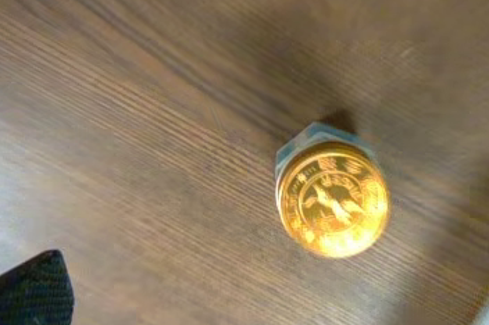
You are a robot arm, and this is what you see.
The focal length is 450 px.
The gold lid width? In reality, the gold lid is 41 millimeters wide.
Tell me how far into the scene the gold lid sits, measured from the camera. The depth of the gold lid is 156 millimeters.
